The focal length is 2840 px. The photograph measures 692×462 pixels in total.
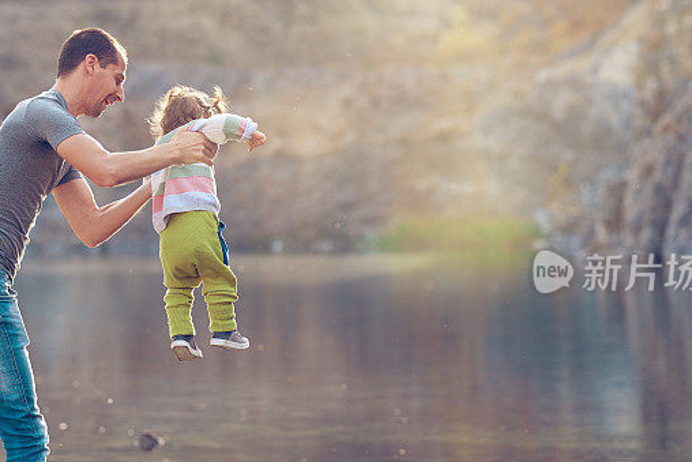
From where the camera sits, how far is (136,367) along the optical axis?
5518cm

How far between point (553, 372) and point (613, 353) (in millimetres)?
4803

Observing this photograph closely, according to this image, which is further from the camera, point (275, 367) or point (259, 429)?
point (275, 367)

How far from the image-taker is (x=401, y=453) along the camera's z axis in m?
35.5

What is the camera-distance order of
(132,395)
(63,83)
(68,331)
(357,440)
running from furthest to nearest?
1. (68,331)
2. (132,395)
3. (357,440)
4. (63,83)

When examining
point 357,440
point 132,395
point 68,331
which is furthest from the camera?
point 68,331

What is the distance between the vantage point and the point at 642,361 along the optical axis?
2054 inches

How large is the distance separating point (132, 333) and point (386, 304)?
12467 millimetres

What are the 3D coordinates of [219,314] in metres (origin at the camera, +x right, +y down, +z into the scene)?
(-0.73, 0.48, 16.42)

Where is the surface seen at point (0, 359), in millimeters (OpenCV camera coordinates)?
(-2033, 754, 16657)

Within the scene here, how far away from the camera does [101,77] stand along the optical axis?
16942 millimetres

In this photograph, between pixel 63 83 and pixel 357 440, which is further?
pixel 357 440

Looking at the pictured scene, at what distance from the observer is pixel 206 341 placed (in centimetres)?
6295

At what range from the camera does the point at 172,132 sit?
1638 cm

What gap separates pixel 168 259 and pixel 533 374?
3425 centimetres

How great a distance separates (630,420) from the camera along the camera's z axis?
39709 mm

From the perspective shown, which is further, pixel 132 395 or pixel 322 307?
pixel 322 307

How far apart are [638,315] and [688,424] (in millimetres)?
31392

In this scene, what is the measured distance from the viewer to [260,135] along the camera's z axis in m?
16.0

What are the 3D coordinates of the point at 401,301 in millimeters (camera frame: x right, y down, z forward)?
(1546, 1985, 79526)

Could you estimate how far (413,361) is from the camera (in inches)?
2152

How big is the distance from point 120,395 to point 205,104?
30.6m

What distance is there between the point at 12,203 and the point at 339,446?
784 inches
